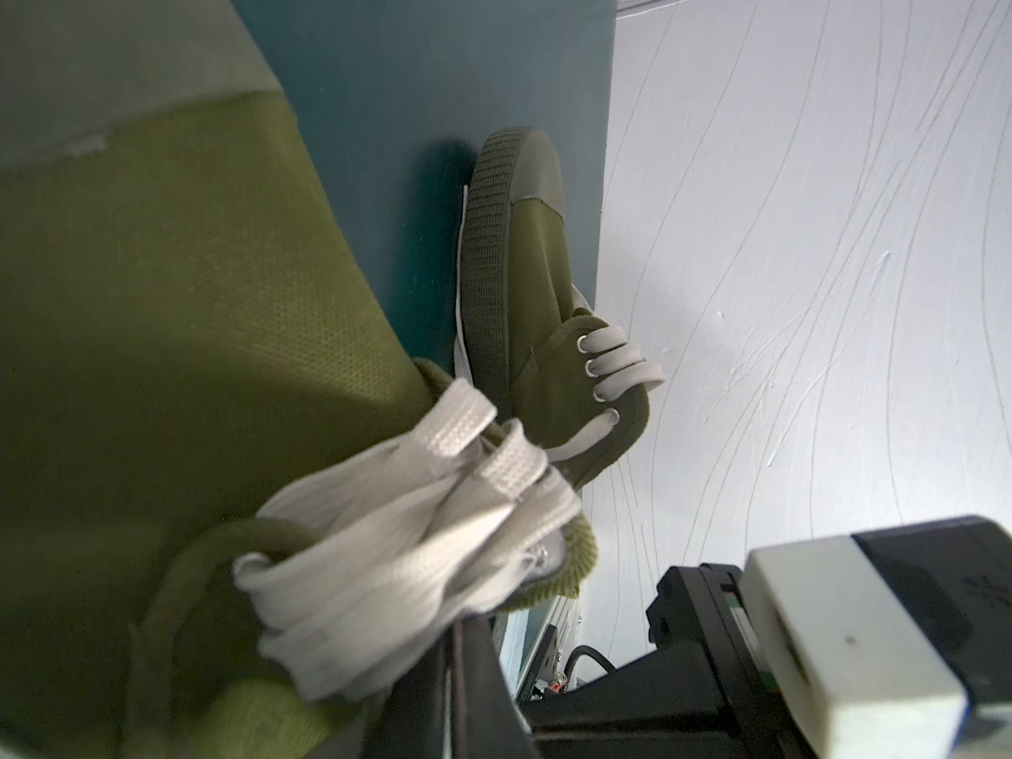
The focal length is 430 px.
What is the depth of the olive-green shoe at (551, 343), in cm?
20.3
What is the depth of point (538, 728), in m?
0.14
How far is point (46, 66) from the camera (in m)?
0.06
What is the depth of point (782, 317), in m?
0.52
